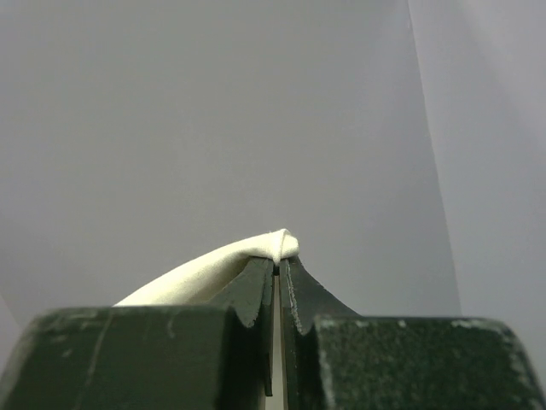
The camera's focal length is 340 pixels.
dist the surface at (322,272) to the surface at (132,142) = 54.3 centimeters
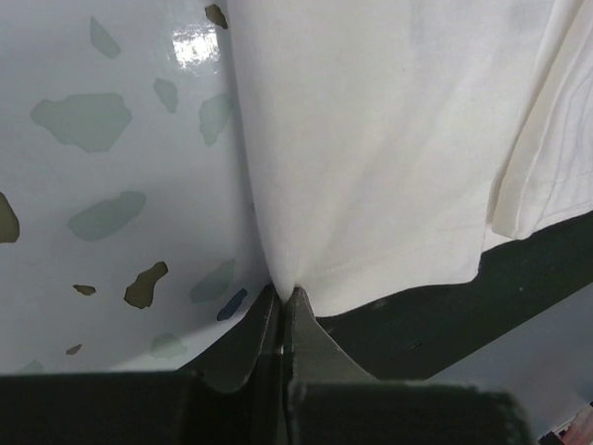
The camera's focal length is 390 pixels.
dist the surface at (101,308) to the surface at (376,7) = 12.0 centimeters
